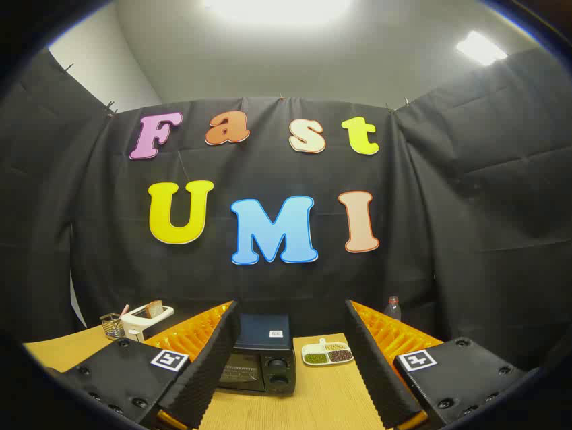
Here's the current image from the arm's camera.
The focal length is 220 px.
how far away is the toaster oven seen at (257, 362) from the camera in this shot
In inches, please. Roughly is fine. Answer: 13 in
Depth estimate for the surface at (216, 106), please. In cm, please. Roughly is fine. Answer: 110 cm
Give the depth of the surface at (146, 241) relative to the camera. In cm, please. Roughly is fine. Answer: 83 cm
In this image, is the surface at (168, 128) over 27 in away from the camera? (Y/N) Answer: Y
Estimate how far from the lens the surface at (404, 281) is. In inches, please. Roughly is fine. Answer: 33 in
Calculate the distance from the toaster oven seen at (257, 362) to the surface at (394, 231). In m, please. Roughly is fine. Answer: 0.86 m
